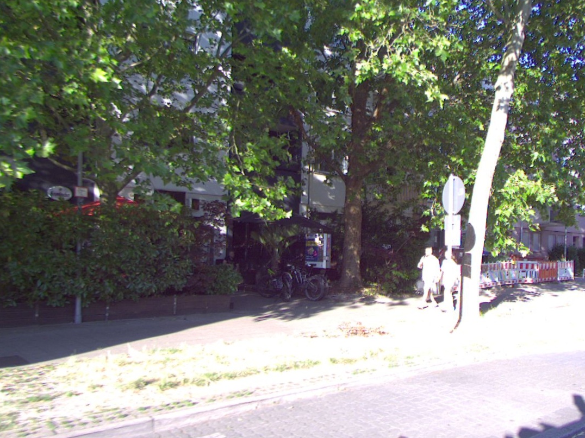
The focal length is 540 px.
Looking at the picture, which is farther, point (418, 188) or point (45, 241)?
point (418, 188)

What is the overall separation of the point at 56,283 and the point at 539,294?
614 inches

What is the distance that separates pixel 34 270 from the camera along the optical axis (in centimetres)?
957

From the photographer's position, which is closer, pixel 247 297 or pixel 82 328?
pixel 82 328

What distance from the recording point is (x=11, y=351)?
7.54 metres

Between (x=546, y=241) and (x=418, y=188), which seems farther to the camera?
(x=546, y=241)

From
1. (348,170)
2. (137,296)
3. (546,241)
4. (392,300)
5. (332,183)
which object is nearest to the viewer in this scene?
(137,296)

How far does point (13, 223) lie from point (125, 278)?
2.34m

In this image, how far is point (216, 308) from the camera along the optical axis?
1259 cm

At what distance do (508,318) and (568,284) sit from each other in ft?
52.8

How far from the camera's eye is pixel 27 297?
9.82m

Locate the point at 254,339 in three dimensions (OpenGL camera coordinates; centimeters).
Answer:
(-59, -180, -827)

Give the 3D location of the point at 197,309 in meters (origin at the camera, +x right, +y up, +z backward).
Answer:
(-2.15, -1.99, -12.25)

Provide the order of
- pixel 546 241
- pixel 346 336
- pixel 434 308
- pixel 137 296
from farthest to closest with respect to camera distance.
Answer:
pixel 546 241
pixel 434 308
pixel 137 296
pixel 346 336

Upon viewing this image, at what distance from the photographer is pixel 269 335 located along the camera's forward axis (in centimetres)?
933

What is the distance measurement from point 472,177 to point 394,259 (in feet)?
17.6

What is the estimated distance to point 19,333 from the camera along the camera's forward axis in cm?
904

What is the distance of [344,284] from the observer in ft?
58.4

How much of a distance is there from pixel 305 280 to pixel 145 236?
624 centimetres

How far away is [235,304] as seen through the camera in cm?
1433

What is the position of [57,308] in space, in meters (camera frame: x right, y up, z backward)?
(-4.47, -1.65, -10.36)

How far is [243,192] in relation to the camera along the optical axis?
923cm

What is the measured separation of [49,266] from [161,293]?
262cm
